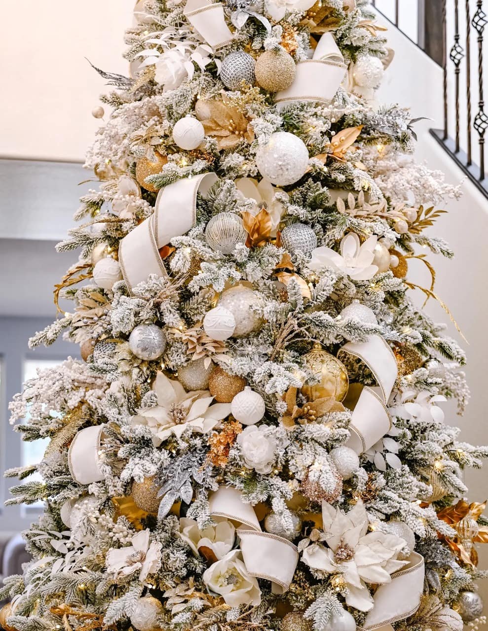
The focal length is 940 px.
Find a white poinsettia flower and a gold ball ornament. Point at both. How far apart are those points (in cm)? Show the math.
White poinsettia flower: at (355, 553), depth ≈ 186.3 cm
Gold ball ornament: at (325, 375), depth ≈ 191.8 cm
Difference in the image plane ≈ 35.3 cm
Depth difference = 191.8 - 186.3 = 5.5 cm
Total distance = √(difference in the image plane² + depth difference²) = √(35.3² + 5.5²) = 35.7 cm
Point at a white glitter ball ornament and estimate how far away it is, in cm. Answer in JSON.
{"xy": [282, 158], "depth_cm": 194.8}
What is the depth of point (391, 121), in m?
2.116
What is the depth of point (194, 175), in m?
1.993
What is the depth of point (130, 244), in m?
1.980
